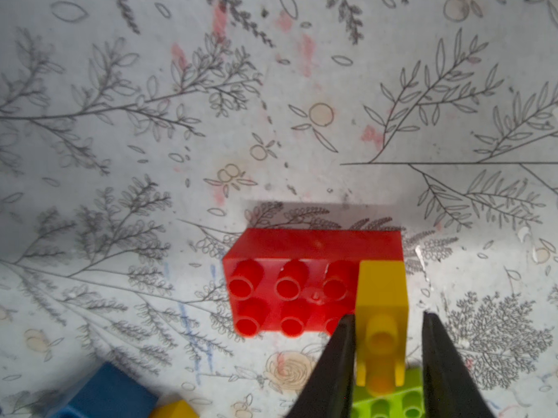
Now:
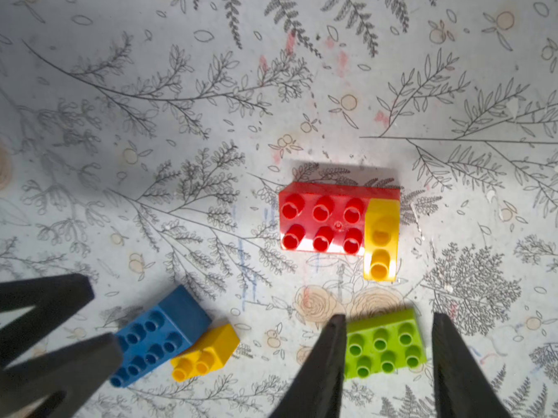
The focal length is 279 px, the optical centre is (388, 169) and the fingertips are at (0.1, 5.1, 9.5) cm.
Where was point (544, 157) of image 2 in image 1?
out of view
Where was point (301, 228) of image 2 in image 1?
[263, 302]
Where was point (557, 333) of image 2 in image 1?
out of view
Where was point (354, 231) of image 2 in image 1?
[340, 306]
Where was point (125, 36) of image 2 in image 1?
out of view
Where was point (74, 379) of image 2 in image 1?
out of view
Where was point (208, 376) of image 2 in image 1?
out of view
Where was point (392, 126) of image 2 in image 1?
[388, 147]
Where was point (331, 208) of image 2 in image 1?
[304, 279]
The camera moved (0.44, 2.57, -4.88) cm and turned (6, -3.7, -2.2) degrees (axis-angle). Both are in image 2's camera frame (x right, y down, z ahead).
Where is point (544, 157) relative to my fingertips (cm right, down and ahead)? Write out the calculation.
Same point in image 1: out of view, so can't triangulate
Estimated depth ≈ 15.3 cm
Right of the camera = (x − centre x) × depth ÷ focal length = (544 − 388) × 15.3 ÷ 279 = 8.6 cm
Down from the camera = (y − centre y) × depth ÷ focal length = (157 − 169) × 15.3 ÷ 279 = -0.7 cm
From the fingertips = (right, down, depth) − fingertips = (8.6, -0.7, 15.3) − (0.1, 5.1, 9.5) = (8.5, -5.8, 5.8) cm
Between the fingers? no
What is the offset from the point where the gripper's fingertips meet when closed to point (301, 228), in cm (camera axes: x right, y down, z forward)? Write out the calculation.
Same point in image 1: (263, 302)
Lens distortion: small
Corrected for the turn = (263, 302) rotated by (-6, 3.7, 2.2) degrees = (272, 331)
Parallax in y = 331 − 228 = 103 px
Pixels from centre = 331 − 169 = 162 px
Depth = (focal length × move down − pixels from centre × move ahead) ÷ parallax = (279 × 2.57 − 162 × (-4.88)) ÷ 103 = (717.03 − (-790.56)) ÷ 103 = 1507.59 ÷ 103 = 14.6 cm
Right of the camera ≈ -4.6 cm
Down from the camera ≈ 2.9 cm
From the fingertips = (right, down, depth) − fingertips = (-4.6, 2.9, 14.6) − (0.1, 5.1, 9.5) = (-4.7, -2.2, 5.1) cm
Between the fingers? no
